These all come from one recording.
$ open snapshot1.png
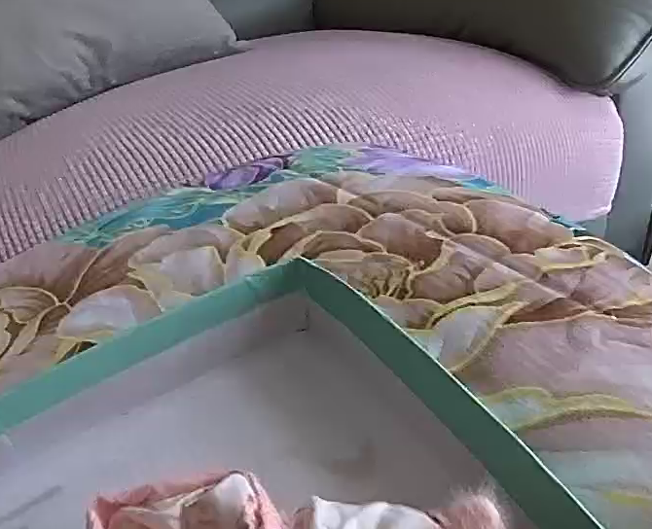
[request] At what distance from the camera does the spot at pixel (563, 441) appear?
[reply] 15.9 cm
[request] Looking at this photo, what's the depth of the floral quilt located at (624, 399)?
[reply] 16.8 cm
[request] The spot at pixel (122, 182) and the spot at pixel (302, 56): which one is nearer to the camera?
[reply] the spot at pixel (122, 182)
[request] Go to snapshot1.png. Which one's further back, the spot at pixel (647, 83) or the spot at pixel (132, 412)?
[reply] the spot at pixel (647, 83)
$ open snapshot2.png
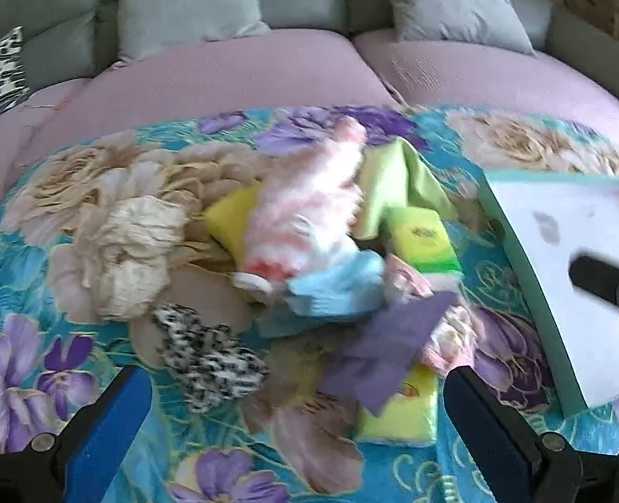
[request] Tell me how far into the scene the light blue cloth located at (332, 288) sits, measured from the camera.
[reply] 19.0 cm
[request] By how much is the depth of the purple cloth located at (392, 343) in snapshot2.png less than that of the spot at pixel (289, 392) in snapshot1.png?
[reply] 5.7 cm
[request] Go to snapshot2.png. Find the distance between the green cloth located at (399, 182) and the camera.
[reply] 28.2 cm
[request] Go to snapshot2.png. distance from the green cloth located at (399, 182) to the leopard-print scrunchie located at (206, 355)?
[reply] 20.4 cm
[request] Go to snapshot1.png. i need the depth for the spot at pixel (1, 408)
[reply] 17.9 cm
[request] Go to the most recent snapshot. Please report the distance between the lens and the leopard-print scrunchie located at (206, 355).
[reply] 18.2 cm
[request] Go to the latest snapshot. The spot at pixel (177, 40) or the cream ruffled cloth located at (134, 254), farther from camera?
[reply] the spot at pixel (177, 40)
